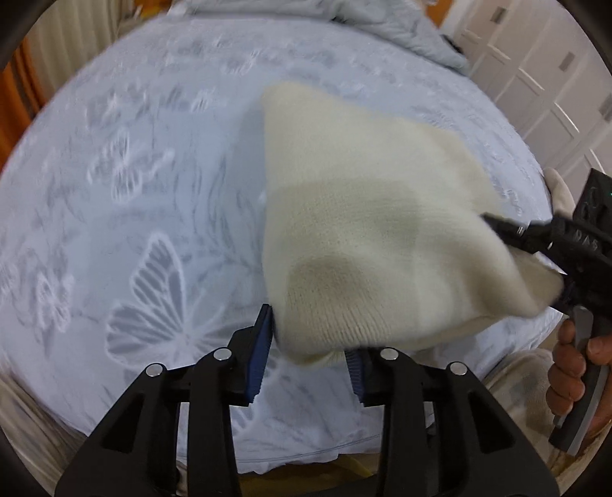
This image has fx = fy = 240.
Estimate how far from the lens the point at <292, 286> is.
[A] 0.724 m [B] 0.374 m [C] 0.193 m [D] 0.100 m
D
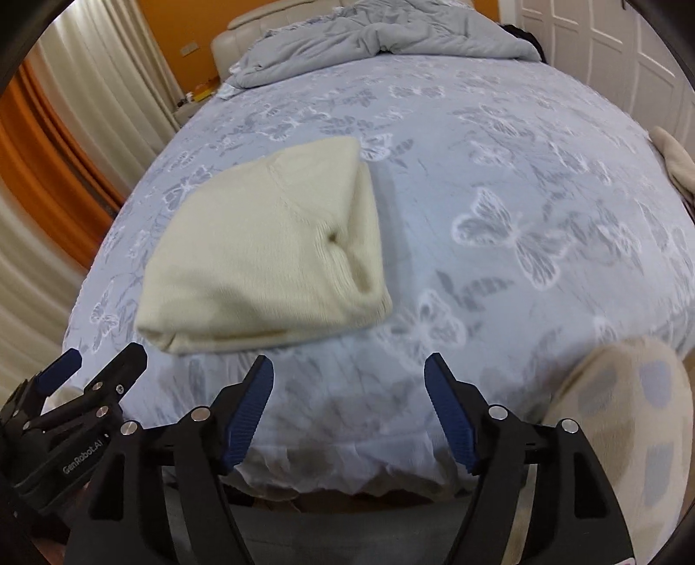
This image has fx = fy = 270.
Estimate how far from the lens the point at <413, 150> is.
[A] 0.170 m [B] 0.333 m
B
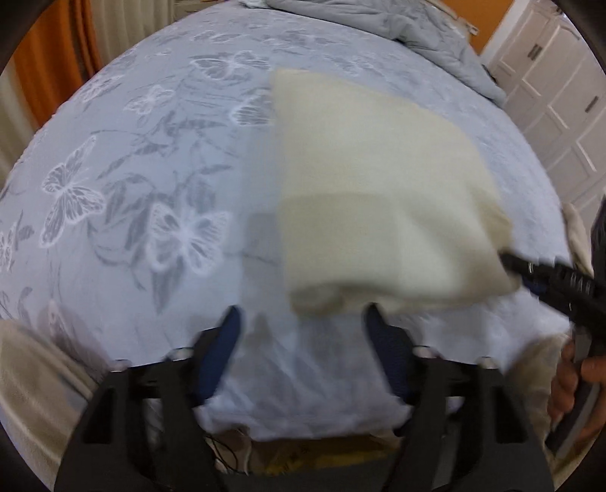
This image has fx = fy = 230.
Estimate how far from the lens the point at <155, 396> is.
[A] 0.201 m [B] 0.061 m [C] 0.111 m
B
